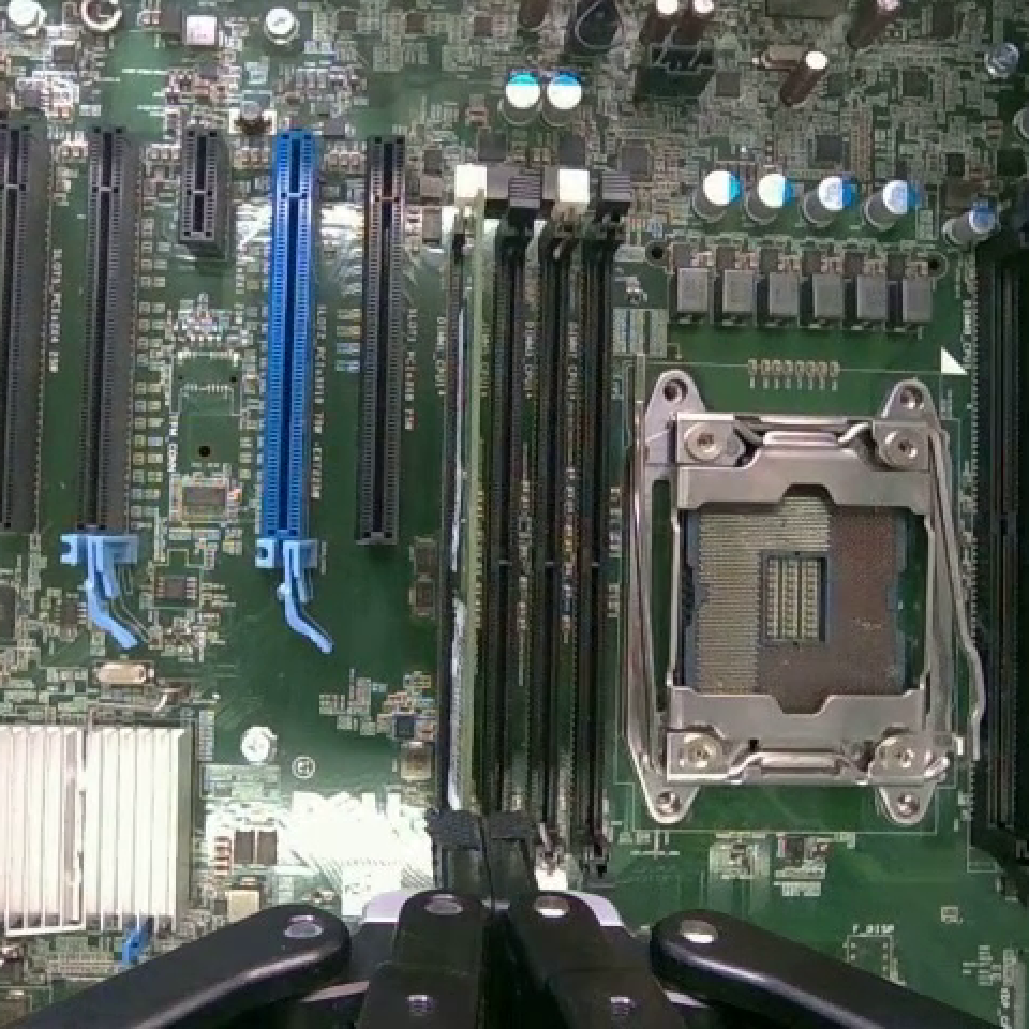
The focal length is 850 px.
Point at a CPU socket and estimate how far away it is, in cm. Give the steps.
Location: (798, 620)
Opposite edges: (804, 782), (807, 416)
Apparent span = sqrt((807 - 804)^2 + (782 - 416)^2) = 366 px
Actual span: about 8.3 cm
Distance from the camera = focal length * actual span / apparent span = 850 * 8.3 / 366 = 19.3 cm
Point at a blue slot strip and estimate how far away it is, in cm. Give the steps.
Location: (284, 547)
Opposite edges: (279, 134), (294, 629)
Apparent span = sqrt((294 - 279)^2 + (629 - 134)^2) = 495 px
Actual span: about 10.8 cm
Distance from the camera = focal length * actual span / apparent span = 850 * 10.8 / 495 = 18.5 cm
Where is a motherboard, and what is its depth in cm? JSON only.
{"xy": [333, 429], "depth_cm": 19.2}
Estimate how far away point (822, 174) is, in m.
0.198
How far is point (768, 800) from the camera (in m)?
0.192
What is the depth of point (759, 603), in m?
0.191
